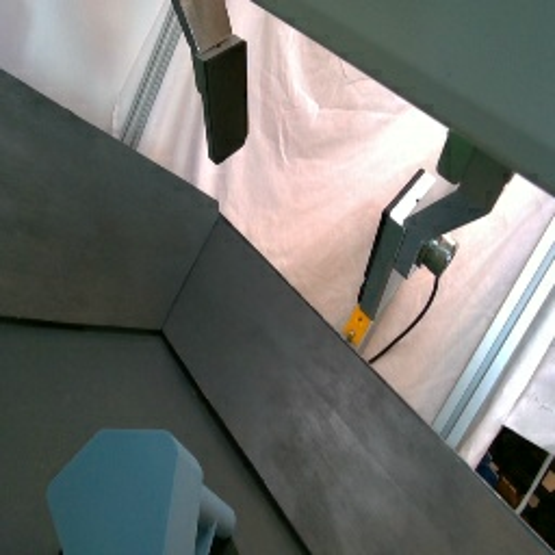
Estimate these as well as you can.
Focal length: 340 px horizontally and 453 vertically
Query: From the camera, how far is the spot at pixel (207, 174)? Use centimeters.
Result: It's 84.3 centimeters away.
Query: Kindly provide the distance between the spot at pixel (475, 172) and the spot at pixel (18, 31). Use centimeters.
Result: Straight line: 101.4 centimeters.
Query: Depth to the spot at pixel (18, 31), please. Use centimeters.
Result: About 77.0 centimeters from the camera.
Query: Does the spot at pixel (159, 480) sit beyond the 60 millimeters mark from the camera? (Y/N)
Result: Y
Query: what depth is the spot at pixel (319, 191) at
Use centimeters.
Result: I'd estimate 69.5 centimeters.
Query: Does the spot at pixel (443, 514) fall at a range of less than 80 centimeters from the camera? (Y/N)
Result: Y
